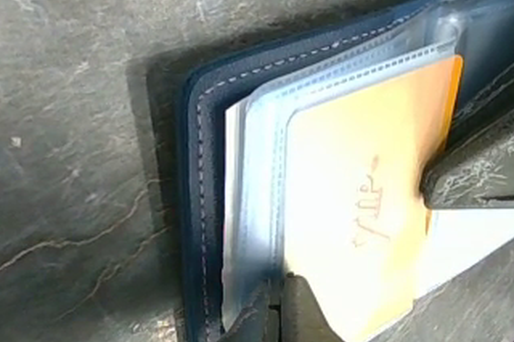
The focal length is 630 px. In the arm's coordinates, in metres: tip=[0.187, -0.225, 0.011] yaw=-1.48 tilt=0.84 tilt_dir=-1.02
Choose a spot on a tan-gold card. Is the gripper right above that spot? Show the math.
Tan-gold card: pixel (362, 148)
Spot straight below the gripper: (257, 277)
Gap right in the picture ≈ 0.023 m
Gap up in the picture ≈ 0.031 m
Picture right, in the arm's axes = (cos(yaw), sin(yaw)) = (cos(-1.48), sin(-1.48)) = (0.091, -0.996)
Picture up, in the arm's axes = (-sin(yaw), cos(yaw)) = (0.996, 0.091)
Move = gap right × picture right + gap up × picture up = 0.023 × (0.091, -0.996) + 0.031 × (0.996, 0.091) = (0.033, -0.020) m
New position = tip + move = (0.187, -0.225) + (0.033, -0.020) = (0.220, -0.245) m
Length of the move = √(0.033² + (-0.020)²) = 0.039 m
Lined up (within 0.02 m)? 0.039 ≥ 0.02, so no
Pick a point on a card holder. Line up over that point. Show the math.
Card holder: pixel (225, 81)
Spot straight below the gripper: (257, 277)
Gap right in the picture ≈ -0.013 m
Gap up in the picture ≈ 0.054 m
Picture right, in the arm's axes = (cos(yaw), sin(yaw)) = (cos(-1.48), sin(-1.48)) = (0.091, -0.996)
Picture up, in the arm's axes = (-sin(yaw), cos(yaw)) = (0.996, 0.091)
Move = gap right × picture right + gap up × picture up = -0.013 × (0.091, -0.996) + 0.054 × (0.996, 0.091) = (0.053, 0.018) m
New position = tip + move = (0.187, -0.225) + (0.053, 0.018) = (0.240, -0.207) m
Length of the move = √(0.053² + 0.018²) = 0.056 m
Lined up to begin with (within 0.02 m)? 0.056 ≥ 0.02, so no
